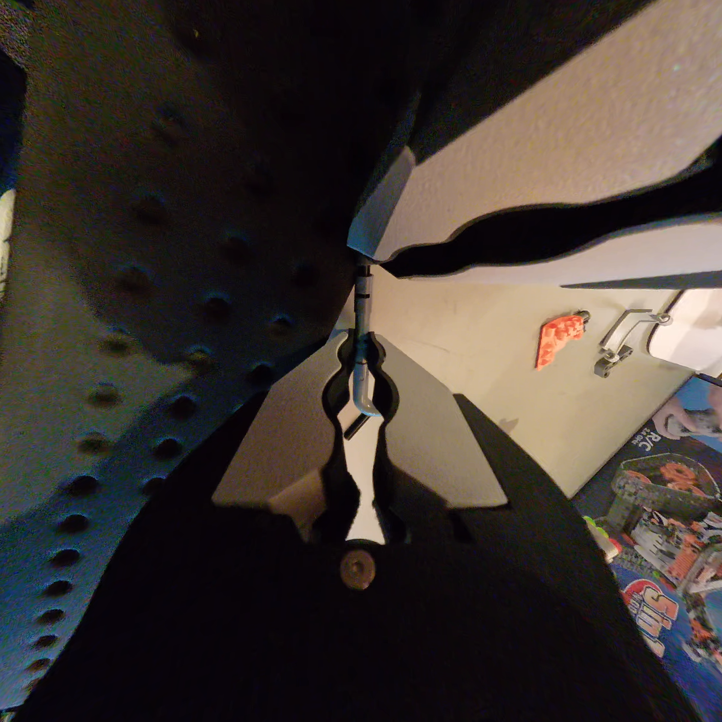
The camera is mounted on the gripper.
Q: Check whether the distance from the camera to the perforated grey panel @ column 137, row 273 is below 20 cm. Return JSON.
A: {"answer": true}
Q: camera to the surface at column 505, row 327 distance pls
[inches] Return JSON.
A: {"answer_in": 7.6}
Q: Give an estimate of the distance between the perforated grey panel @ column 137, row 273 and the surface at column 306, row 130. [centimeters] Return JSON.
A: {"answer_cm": 6.8}
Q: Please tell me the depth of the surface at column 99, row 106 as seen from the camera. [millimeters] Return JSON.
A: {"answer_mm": 74}
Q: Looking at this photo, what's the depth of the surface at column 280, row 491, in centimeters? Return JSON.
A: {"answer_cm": 6.5}
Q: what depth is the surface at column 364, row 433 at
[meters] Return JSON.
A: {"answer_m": 0.193}
